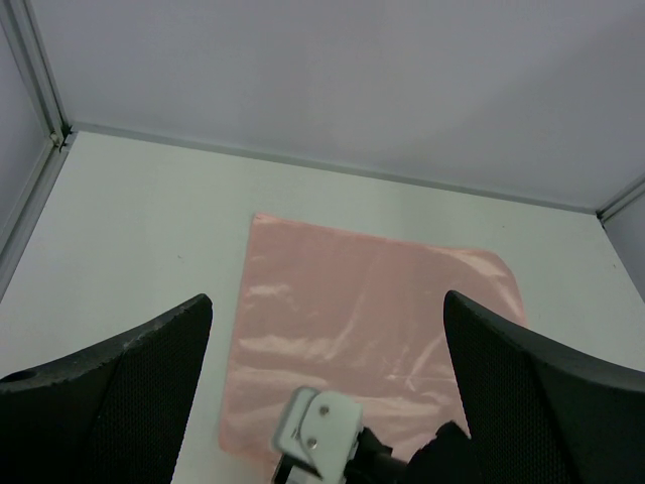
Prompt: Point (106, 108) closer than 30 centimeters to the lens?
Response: Nope.

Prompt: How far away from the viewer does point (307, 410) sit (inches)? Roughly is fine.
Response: Its depth is about 10 inches.

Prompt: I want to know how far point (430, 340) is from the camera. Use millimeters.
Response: Maybe 611 millimeters.

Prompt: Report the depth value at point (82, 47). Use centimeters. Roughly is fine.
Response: I'd say 58 centimeters.

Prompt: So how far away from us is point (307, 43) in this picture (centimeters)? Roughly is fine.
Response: Roughly 59 centimeters.

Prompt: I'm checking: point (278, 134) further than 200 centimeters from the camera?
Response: Nope.

